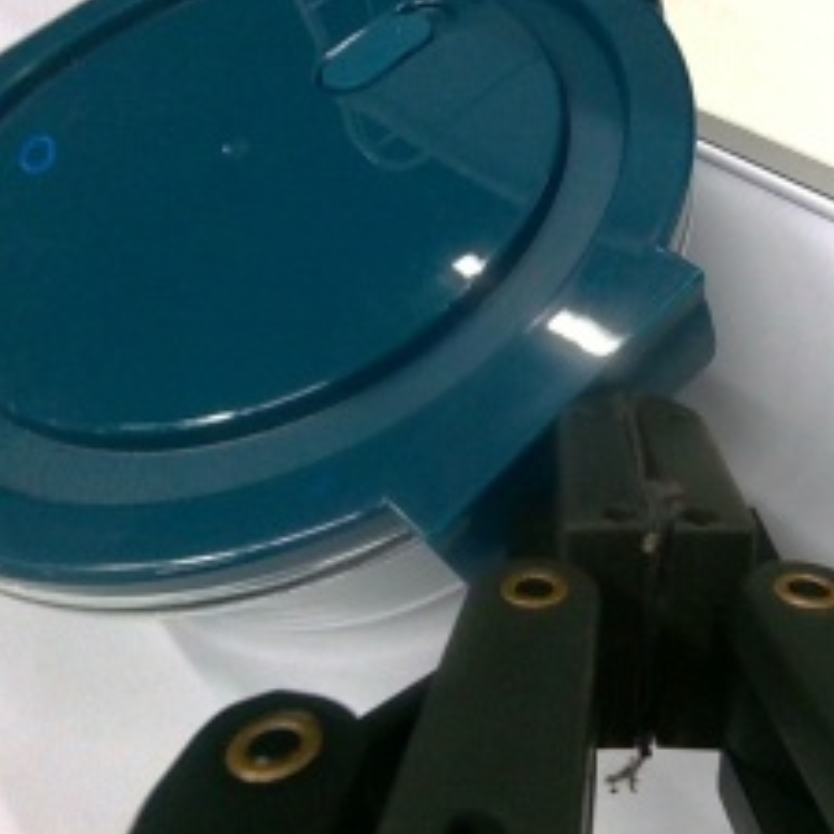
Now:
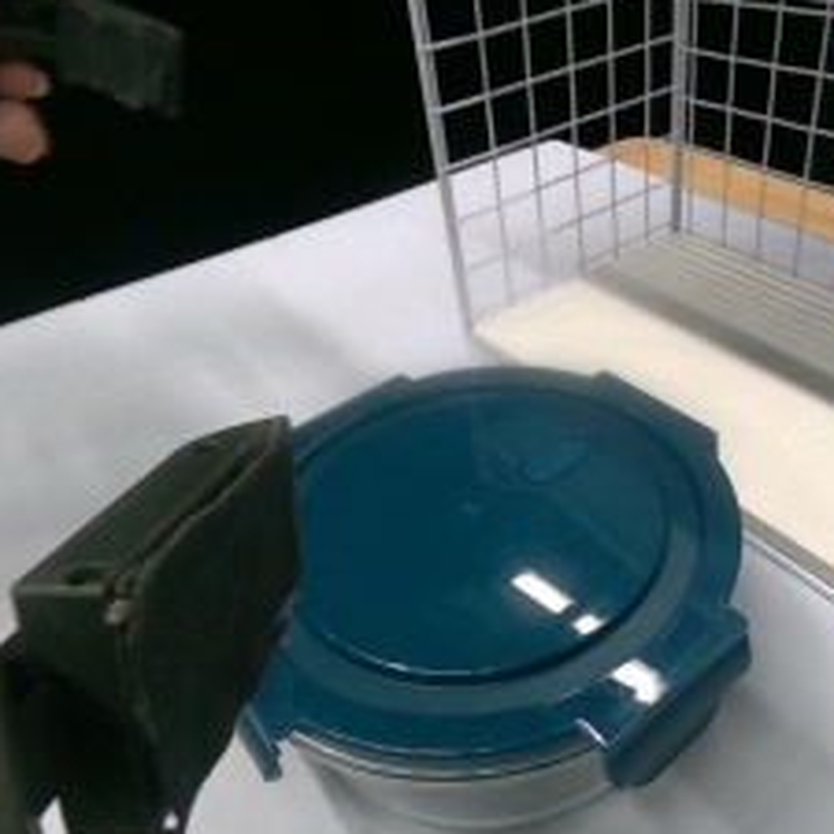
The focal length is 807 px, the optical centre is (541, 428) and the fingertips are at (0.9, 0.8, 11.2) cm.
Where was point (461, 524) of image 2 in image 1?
[219, 177]
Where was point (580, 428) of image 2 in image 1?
out of view
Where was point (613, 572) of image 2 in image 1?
[474, 207]
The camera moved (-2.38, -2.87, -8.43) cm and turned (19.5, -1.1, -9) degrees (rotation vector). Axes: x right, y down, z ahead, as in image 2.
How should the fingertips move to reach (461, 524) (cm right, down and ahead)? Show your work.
In image 1: (219, 177)
Lens distortion: small
Without the rotation = (219, 177) rotated by (-19.5, 1.1, 9) degrees = (273, 416)
Disparity in x = 273 - 461 = -188 px
Pixels from centre = 273 - 541 = -268 px
Depth = (focal length * move right - pixels from centre * move ahead) / disparity = (807 * (-2.38) - (-268) * (-8.43)) / (-188) = (-1920.66 - 2259.24) / (-188) = -4179.9 / (-188) = 22.2 cm
Right of the camera = (x - centre x) * depth / focal length = (461 - 541) * 22.2 / 807 = -2.2 cm
Down from the camera = (y - centre y) * depth / focal length = (524 - 428) * 22.2 / 807 = 2.6 cm
Offset = (right, down, depth) - fingertips = (-2.2, 2.6, 22.2) - (0.9, 0.8, 11.2) = (-3.1, 1.8, 11.0) cm
Is that point where the fingertips would close? no
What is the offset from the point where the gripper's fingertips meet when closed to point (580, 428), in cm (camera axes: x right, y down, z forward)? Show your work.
In image 1: out of view, so can't triangulate
Depth ~ 25.4 cm
Right of the camera = (x - centre x) * depth / focal length = (580 - 541) * 25.4 / 807 = 1.2 cm
Down from the camera = (y - centre y) * depth / focal length = (428 - 428) * 25.4 / 807 = 0.0 cm
Offset = (right, down, depth) - fingertips = (1.2, 0.0, 25.4) - (0.9, 0.8, 11.2) = (0.3, -0.8, 14.2) cm
Is that point where the fingertips would close? no
